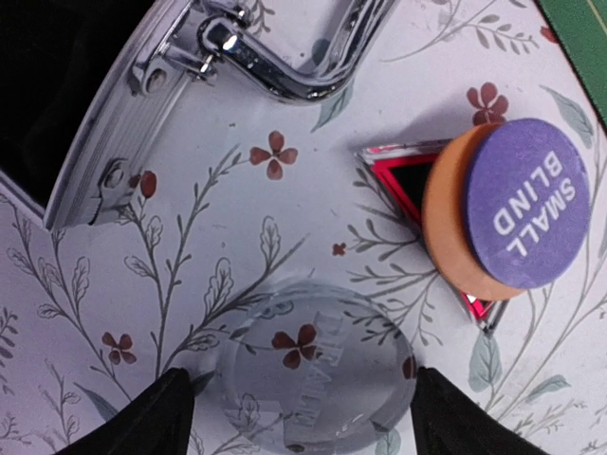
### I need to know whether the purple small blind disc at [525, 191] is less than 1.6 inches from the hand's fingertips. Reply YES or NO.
NO

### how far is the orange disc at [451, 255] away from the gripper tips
Measured at the fingertips, my distance to the orange disc at [451, 255] is 6.1 centimeters.

